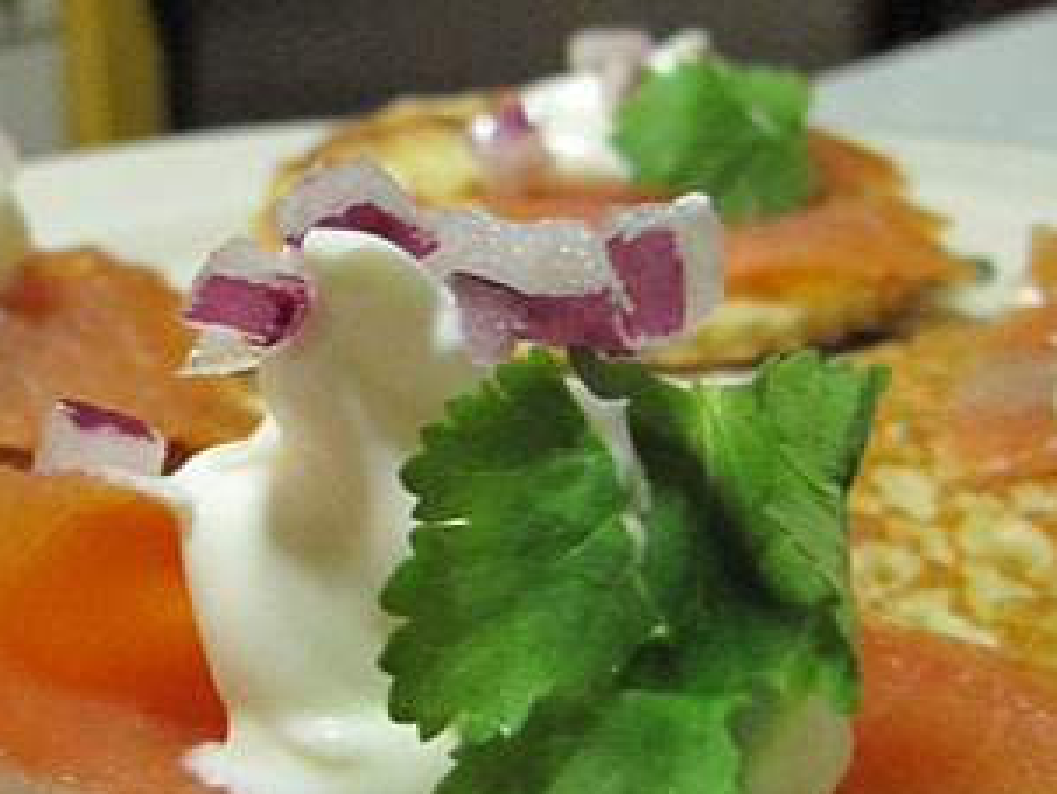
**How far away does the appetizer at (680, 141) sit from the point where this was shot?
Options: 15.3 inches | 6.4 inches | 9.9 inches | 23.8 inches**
9.9 inches

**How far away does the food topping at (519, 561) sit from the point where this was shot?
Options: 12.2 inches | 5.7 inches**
5.7 inches

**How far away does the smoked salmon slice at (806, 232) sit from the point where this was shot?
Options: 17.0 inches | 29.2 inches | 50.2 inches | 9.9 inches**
9.9 inches

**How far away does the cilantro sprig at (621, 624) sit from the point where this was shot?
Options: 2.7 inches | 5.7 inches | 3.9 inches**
5.7 inches

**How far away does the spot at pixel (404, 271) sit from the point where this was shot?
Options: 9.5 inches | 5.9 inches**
5.9 inches

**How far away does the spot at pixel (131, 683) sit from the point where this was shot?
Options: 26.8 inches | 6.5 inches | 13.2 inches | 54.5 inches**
6.5 inches

